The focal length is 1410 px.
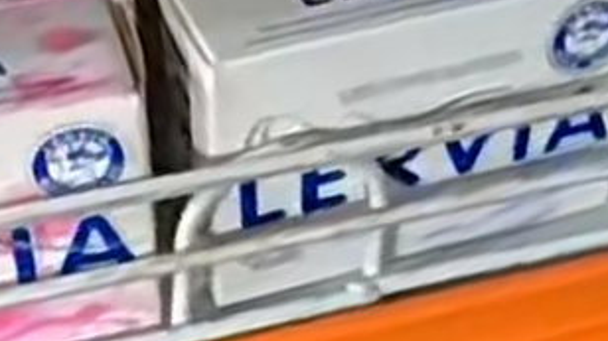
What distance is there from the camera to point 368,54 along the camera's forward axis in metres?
0.271

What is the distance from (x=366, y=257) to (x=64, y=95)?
0.079 meters

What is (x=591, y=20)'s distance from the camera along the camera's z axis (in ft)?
0.935

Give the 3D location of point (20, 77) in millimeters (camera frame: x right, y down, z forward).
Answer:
(-50, -16, 250)

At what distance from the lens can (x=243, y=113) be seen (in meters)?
0.266

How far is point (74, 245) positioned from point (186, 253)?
0.022 meters

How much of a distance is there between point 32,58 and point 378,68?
0.215 ft

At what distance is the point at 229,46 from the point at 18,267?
0.058m

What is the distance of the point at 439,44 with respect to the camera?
27.6 cm

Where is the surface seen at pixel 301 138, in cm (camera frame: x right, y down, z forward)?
(-0.1, -0.6, 26.9)

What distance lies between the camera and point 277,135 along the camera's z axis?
0.272m

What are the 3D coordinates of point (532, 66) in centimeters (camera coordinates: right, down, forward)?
(4.6, -2.1, 28.4)

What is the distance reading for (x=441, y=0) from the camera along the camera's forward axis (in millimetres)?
274

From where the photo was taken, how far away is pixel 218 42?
0.262 meters

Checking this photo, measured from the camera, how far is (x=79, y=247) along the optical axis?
0.882 feet

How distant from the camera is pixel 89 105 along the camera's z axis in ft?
0.820
